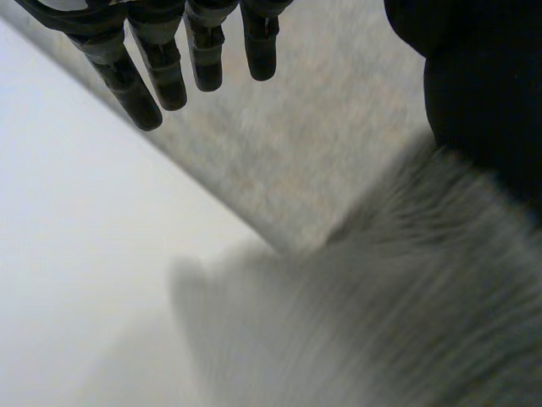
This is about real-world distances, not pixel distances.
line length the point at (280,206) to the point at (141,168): 23 centimeters.
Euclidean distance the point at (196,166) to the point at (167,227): 11 centimeters.
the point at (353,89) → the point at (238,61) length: 18 centimeters.
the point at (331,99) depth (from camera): 50 centimeters.
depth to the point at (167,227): 54 centimeters.
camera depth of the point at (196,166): 54 centimeters.
